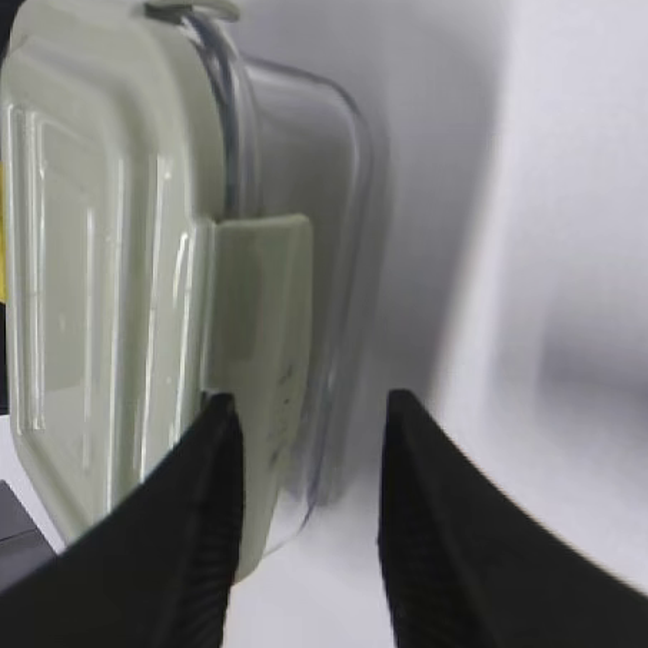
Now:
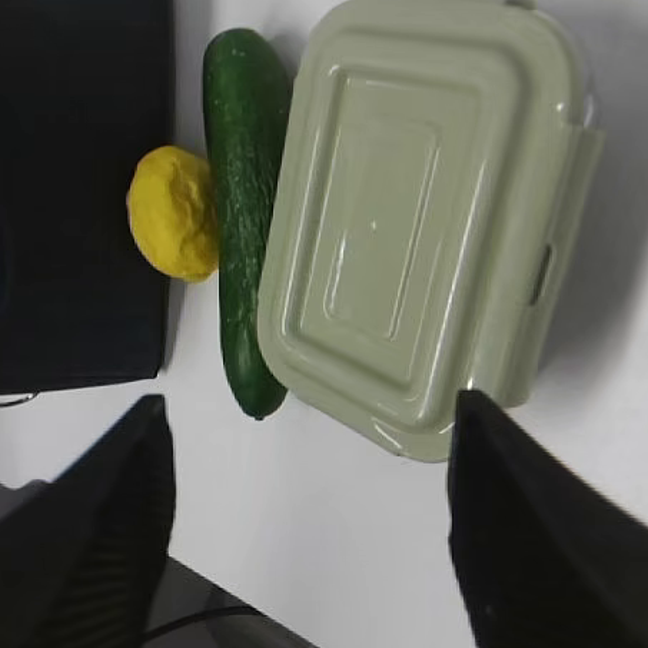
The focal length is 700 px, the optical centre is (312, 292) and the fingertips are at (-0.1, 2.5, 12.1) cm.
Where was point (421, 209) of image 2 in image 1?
[90, 304]
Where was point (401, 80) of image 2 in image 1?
[56, 123]
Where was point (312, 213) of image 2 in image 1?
[21, 286]
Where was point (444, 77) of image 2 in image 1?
[80, 127]
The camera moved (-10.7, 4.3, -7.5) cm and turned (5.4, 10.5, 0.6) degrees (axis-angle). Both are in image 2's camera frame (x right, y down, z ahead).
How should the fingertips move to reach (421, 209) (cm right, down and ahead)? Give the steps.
Match in image 1: (90, 304)
Lens distortion: small
With the camera's turn undone = (90, 304) rotated by (-5.4, -10.5, -0.6) degrees = (-63, 377)
Shift in x = -63 − 421 = -484 px
Pixels from centre = -63 − 312 = -375 px
Depth = (focal length × move right − pixels from centre × move ahead) ÷ shift = (700 × (-10.7) − (-375) × (-7.5)) ÷ (-484) = (-7490 − 2812.5) ÷ (-484) = -10302.5 ÷ (-484) = 21.3 cm
Right of the camera = (x − centre x) × depth ÷ focal length = (421 − 312) × 21.3 ÷ 700 = 3.3 cm
Down from the camera = (y − centre y) × depth ÷ focal length = (209 − 292) × 21.3 ÷ 700 = -2.5 cm
From the fingertips = (right, down, depth) − fingertips = (3.3, -2.5, 21.3) − (-0.1, 2.5, 12.1) = (3.4, -5.0, 9.2) cm
Is that point where the fingertips would close? no
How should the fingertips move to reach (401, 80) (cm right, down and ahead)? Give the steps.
Match in image 1: (56, 123)
Lens distortion: small
With the camera's turn undone = (56, 123) rotated by (-5.4, -10.5, -0.6) degrees = (-97, 183)
Shift in x = -97 − 401 = -498 px
Pixels from centre = -97 − 312 = -409 px
Depth = (focal length × move right − pixels from centre × move ahead) ÷ shift = (700 × (-10.7) − (-409) × (-7.5)) ÷ (-498) = (-7490 − 3067.5) ÷ (-498) = -10557.5 ÷ (-498) = 21.2 cm
Right of the camera = (x − centre x) × depth ÷ focal length = (401 − 312) × 21.2 ÷ 700 = 2.7 cm
Down from the camera = (y − centre y) × depth ÷ focal length = (80 − 292) × 21.2 ÷ 700 = -6.4 cm
From the fingertips = (right, down, depth) − fingertips = (2.7, -6.4, 21.2) − (-0.1, 2.5, 12.1) = (2.8, -8.9, 9.1) cm
Is that point where the fingertips would close? no
